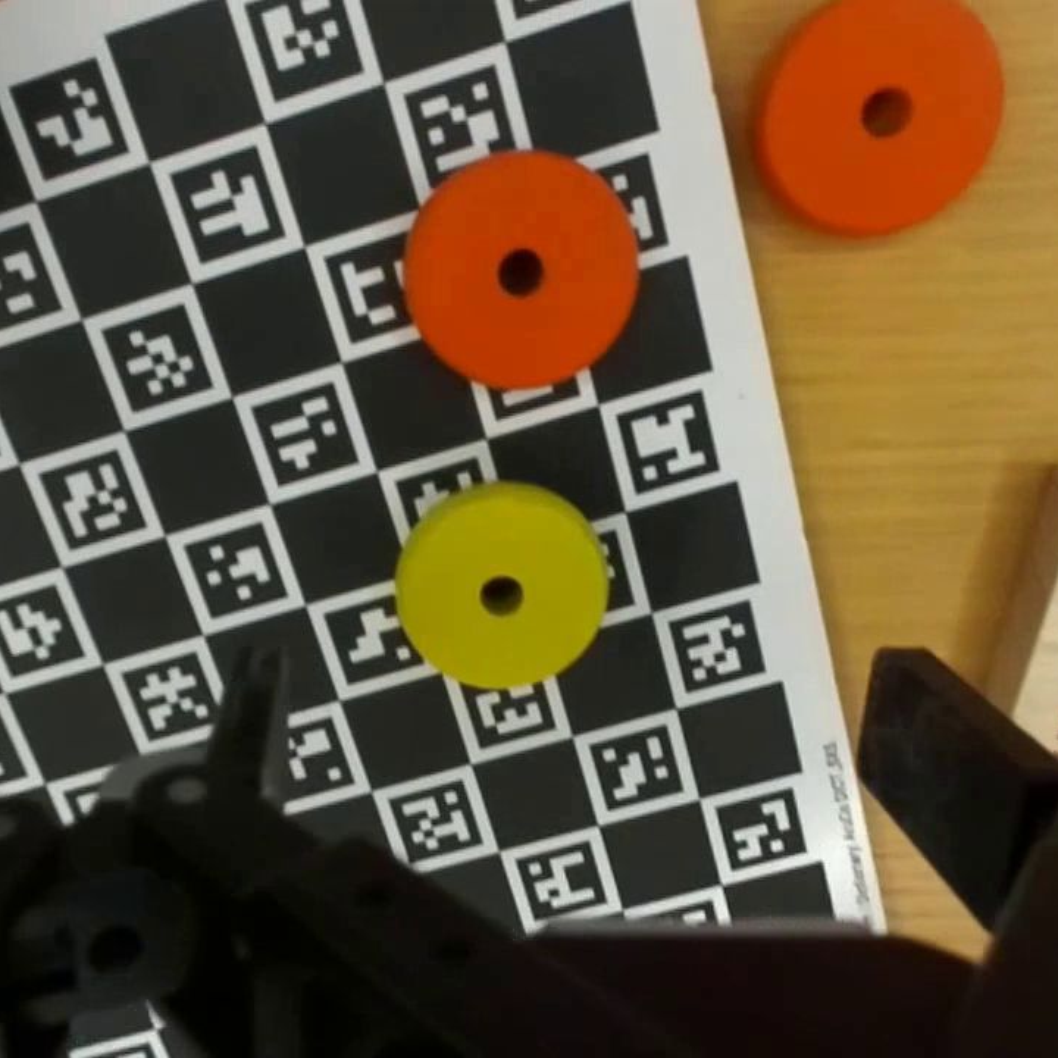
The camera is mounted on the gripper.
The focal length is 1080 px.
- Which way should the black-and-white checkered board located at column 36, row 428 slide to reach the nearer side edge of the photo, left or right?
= left
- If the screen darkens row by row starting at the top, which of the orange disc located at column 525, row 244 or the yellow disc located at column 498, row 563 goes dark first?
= the orange disc
